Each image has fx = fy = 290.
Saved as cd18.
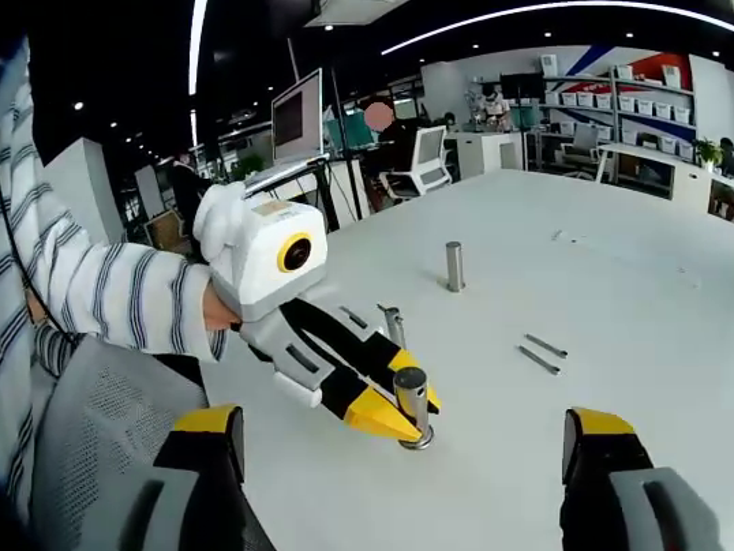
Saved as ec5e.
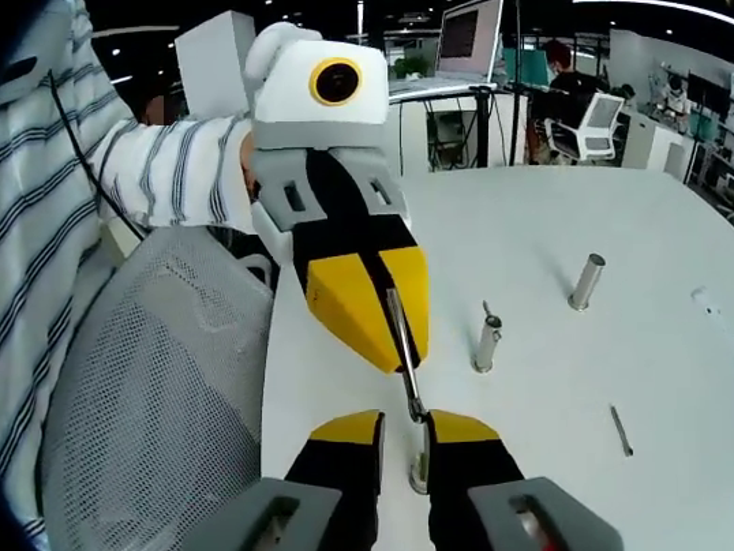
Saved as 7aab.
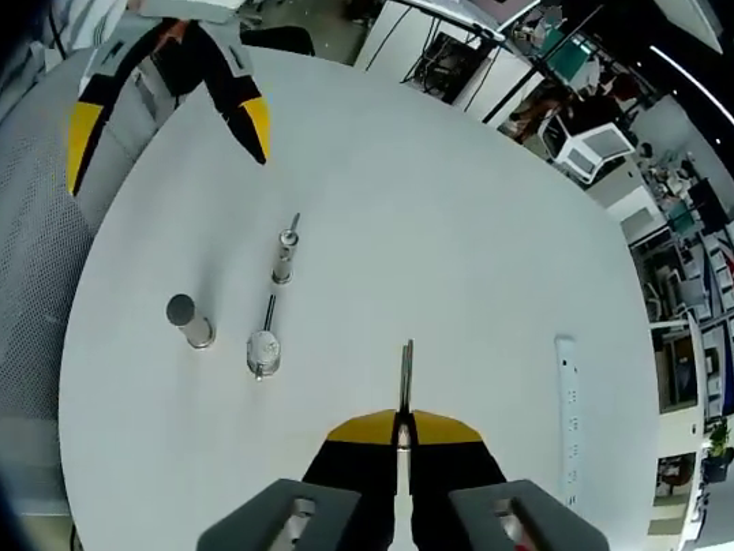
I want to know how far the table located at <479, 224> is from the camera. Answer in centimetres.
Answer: 36.0 cm, roughly.
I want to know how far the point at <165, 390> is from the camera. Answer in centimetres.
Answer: Approximately 16.7 cm.
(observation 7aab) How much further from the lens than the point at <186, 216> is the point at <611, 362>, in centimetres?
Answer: Roughly 15.2 cm.
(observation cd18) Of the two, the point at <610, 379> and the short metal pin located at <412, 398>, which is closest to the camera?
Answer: The short metal pin located at <412, 398>, by the look of it.
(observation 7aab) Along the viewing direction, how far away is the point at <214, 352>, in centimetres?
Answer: 19.5 cm, roughly.
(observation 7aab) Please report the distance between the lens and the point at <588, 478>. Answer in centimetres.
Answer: 26.2 cm from the camera.
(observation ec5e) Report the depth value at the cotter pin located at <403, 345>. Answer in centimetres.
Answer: Roughly 9.6 cm.
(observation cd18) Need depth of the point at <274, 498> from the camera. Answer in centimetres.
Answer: Maybe 17.1 cm.
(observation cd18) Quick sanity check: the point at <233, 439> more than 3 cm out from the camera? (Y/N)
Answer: Y
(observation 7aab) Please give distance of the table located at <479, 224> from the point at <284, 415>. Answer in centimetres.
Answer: They're about 32.0 cm apart.
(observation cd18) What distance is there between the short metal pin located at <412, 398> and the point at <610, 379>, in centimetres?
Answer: That's roughly 20.3 cm.
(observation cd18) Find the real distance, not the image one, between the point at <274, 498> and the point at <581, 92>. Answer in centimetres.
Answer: approx 585.8 cm
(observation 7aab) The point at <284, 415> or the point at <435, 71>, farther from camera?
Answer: Farther: the point at <435, 71>
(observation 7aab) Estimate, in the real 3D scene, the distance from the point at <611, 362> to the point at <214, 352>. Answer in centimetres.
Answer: It's about 61.1 cm.
